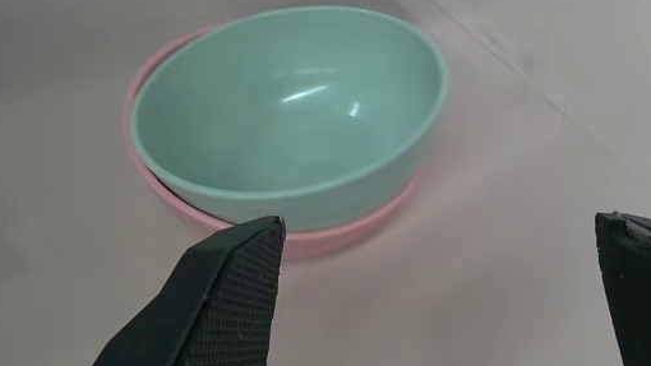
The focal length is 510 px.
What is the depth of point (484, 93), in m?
0.37
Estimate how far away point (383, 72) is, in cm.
29.0
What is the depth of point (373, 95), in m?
0.29
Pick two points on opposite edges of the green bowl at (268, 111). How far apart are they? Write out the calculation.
Real span ≈ 13.7 cm
Edge pixels: (138, 94), (429, 133)
Span in pixels = √((429 − 138)² + (133 − 94)²) = 294 px
